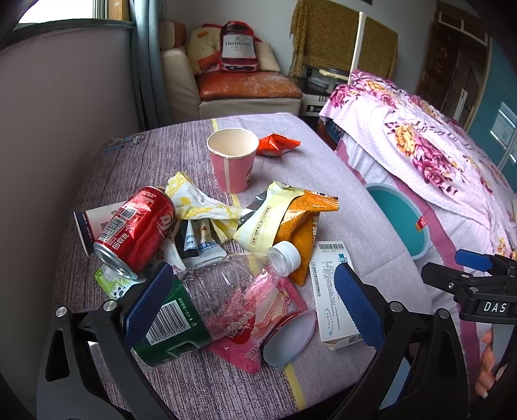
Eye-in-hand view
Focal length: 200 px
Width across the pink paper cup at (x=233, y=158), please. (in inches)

2.5 inches.

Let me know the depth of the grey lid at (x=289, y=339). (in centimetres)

16.6 centimetres.

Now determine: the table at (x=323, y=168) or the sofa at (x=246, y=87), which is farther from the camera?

The sofa.

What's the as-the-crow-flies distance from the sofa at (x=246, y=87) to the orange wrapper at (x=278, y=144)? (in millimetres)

866 millimetres.

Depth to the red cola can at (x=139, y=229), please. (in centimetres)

17.2 centimetres.

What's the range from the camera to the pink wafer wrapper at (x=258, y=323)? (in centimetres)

15.4 centimetres.

